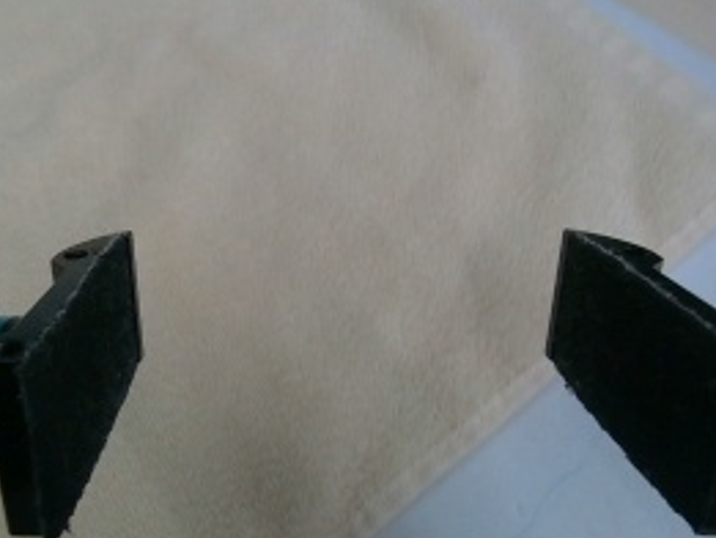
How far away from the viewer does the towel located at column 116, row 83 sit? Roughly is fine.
20 centimetres
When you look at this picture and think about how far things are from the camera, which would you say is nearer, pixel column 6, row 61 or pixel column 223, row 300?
Pixel column 223, row 300
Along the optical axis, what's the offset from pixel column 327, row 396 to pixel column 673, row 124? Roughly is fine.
5 centimetres
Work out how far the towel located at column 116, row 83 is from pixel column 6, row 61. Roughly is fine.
5 centimetres
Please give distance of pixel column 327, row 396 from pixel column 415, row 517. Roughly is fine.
4 centimetres
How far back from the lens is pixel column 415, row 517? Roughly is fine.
15 centimetres
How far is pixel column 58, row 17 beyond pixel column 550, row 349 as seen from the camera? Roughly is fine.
10 centimetres
